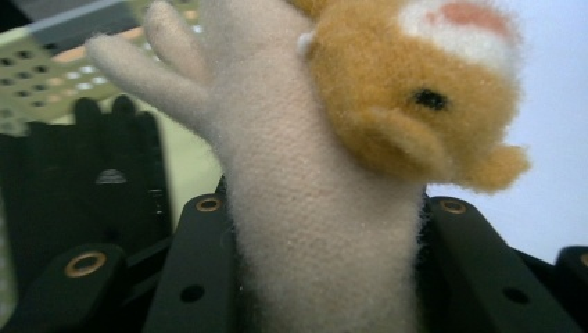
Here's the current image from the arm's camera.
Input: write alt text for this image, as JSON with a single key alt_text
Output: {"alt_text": "Wrist camera view of a beige knitted item and a fuzzy orange-brown toy head between dark gripper fingers, with a black glove and a pale perforated basket behind."}
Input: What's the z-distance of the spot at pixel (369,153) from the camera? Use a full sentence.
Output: The z-distance from the camera to the spot at pixel (369,153) is 6.2 centimeters.
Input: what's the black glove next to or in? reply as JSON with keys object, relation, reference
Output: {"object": "black glove", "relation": "next to", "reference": "beige knitted item"}
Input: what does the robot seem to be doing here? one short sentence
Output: It seems to be picking up or moving a beige knitted item with its gripper.
